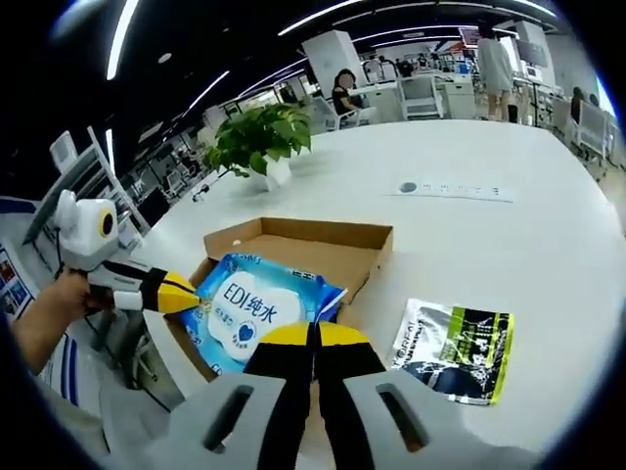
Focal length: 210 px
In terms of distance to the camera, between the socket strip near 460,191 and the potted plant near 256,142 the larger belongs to the potted plant.
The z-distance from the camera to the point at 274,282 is 0.17m.
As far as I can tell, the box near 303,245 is 0.38m from the camera.
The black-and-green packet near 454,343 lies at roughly 0.18m from the camera.
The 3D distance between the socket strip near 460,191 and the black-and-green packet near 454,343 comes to 0.32m.
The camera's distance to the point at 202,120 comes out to 5.12m.
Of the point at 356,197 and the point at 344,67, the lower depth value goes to the point at 356,197.
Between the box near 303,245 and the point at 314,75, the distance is 5.93m.
